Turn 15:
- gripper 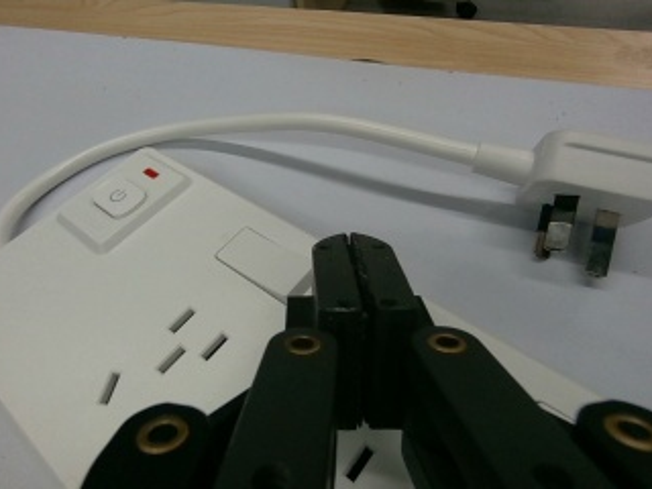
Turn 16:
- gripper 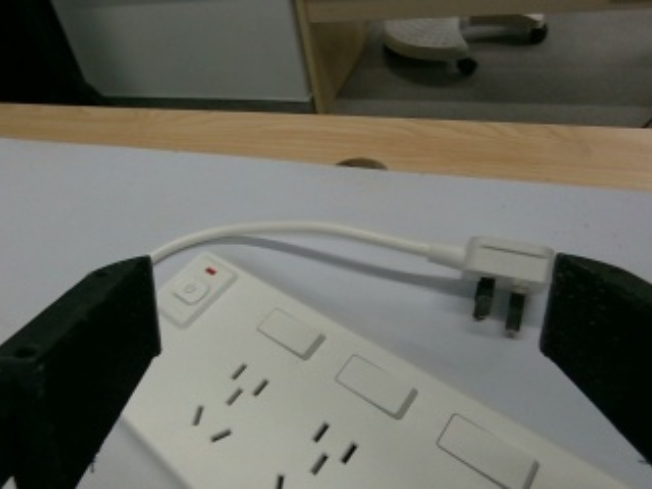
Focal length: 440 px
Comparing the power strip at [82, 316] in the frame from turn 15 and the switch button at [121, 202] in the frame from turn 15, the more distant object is the switch button.
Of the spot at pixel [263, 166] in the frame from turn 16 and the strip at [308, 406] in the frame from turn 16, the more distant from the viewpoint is the spot at pixel [263, 166] in the frame from turn 16.
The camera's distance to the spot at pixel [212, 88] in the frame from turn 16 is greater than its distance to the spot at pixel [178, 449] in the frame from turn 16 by 137.7 centimeters.
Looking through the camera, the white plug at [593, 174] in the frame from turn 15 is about 12.6 centimeters away.
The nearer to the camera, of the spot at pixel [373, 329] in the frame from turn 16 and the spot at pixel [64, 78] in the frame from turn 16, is the spot at pixel [373, 329] in the frame from turn 16.
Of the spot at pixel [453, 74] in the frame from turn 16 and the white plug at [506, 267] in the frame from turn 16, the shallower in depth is the white plug at [506, 267] in the frame from turn 16.
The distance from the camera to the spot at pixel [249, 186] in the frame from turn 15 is 18.0 centimeters.
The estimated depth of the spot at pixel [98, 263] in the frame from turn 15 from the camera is 12.8 centimeters.
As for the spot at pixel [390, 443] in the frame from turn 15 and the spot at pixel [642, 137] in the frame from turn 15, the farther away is the spot at pixel [642, 137] in the frame from turn 15.
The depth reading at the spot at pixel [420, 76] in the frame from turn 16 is 166.6 centimeters.
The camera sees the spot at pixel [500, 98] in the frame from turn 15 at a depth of 20.3 centimeters.
